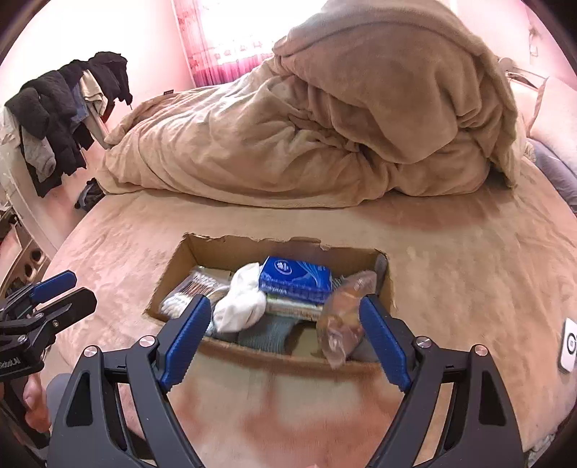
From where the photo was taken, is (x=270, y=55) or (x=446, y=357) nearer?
(x=446, y=357)

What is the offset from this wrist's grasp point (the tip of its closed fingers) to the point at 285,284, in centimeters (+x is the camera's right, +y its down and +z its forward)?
(0.0, 1.0, 8.1)

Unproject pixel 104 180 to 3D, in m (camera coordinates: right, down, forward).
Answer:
(-0.680, -0.212, 0.617)

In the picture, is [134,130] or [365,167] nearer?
[365,167]

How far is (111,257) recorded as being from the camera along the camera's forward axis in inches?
14.76

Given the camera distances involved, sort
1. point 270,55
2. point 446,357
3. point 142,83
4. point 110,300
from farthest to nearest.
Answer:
point 270,55
point 142,83
point 110,300
point 446,357

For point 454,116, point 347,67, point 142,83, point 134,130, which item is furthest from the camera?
point 142,83

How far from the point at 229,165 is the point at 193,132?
134 millimetres

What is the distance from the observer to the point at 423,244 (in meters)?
0.29

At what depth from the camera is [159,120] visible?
528mm

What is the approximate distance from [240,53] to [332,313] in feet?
9.41

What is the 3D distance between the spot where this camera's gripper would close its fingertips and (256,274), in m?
0.10

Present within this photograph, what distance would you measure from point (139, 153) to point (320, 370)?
0.64 metres

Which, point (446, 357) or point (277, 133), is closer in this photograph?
point (446, 357)

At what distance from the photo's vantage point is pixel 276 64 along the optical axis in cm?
39.5

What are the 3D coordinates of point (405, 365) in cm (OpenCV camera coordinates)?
(4.7, 5.0, 6.6)

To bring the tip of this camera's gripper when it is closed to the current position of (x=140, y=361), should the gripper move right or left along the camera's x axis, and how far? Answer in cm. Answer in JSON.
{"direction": "left", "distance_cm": 5.7}

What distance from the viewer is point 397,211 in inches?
13.96

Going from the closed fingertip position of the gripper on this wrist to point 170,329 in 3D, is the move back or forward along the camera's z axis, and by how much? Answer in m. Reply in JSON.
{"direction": "back", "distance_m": 0.043}

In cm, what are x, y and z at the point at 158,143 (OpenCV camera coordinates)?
(-31.4, -23.0, 45.5)

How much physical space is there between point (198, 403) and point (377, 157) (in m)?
0.45

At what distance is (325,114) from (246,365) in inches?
15.14

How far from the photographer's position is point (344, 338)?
157 millimetres

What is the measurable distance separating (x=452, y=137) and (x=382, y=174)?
0.480ft

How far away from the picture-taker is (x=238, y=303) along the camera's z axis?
7.15 inches

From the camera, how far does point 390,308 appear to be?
17.8 centimetres

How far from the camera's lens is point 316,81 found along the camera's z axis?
0.27 meters
